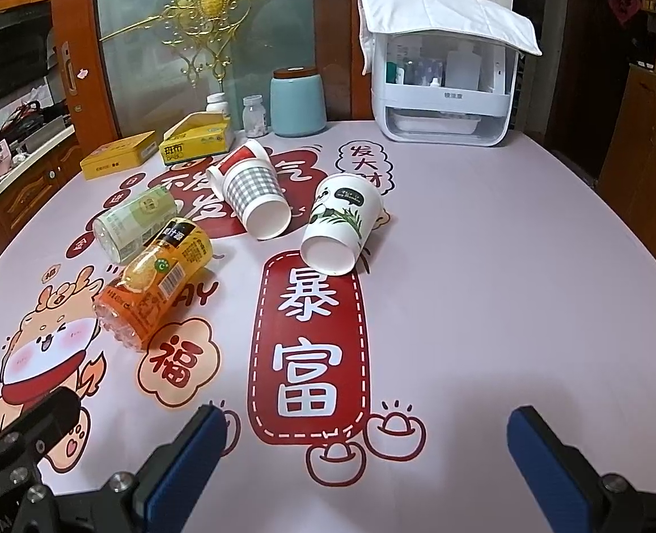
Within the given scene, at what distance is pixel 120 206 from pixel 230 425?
30.4 centimetres

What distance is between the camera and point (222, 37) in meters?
0.628

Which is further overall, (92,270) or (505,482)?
(92,270)

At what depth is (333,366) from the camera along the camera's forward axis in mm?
261

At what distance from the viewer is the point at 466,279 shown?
12.77 inches

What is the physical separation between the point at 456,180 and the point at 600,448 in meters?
0.416

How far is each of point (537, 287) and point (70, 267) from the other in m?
0.597

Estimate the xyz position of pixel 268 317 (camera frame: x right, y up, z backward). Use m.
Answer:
(-0.053, -0.045, -0.303)

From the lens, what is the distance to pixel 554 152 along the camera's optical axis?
2.717m

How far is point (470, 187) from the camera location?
47.4cm

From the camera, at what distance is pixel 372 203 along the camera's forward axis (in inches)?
13.49

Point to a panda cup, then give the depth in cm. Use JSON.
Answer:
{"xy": [341, 225], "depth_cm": 30.9}

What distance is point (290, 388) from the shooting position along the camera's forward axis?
0.812 feet

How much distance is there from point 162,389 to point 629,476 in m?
0.385

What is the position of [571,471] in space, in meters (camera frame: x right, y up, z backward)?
(0.061, -0.050, -0.059)

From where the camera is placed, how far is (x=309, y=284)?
33.2cm

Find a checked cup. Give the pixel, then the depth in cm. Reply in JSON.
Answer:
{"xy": [255, 197], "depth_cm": 36.3}

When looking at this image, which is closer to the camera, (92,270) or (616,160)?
(92,270)

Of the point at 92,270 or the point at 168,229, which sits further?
the point at 92,270
